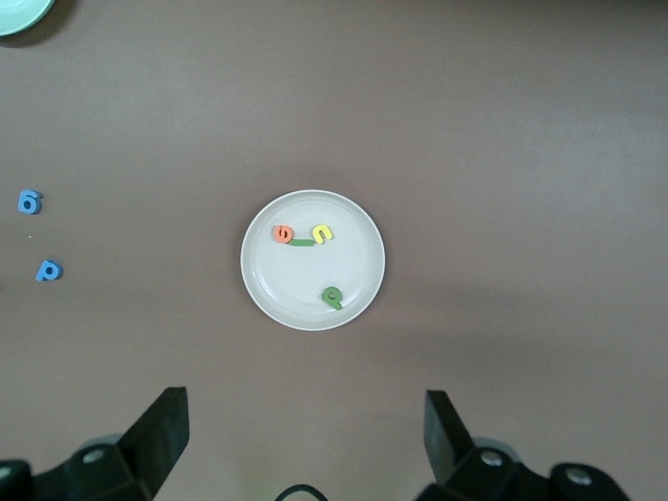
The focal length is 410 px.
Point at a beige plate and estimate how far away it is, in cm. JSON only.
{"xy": [273, 303], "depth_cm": 58.6}
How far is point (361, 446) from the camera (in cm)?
64.2
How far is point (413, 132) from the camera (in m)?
0.55
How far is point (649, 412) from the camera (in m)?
0.64
